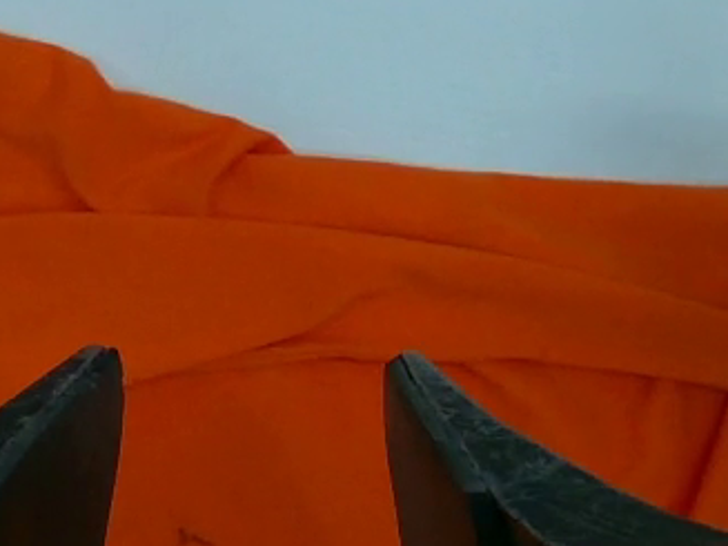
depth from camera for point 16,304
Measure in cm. 29.1
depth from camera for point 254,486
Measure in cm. 31.4
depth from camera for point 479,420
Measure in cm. 11.0
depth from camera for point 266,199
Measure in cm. 32.7
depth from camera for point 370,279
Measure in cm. 33.2
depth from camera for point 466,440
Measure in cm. 10.2
